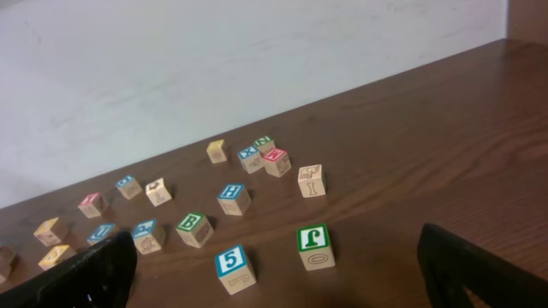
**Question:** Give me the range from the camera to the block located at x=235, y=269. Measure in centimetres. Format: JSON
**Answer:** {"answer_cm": 26.6}

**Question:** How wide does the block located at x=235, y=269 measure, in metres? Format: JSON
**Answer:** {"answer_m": 0.032}

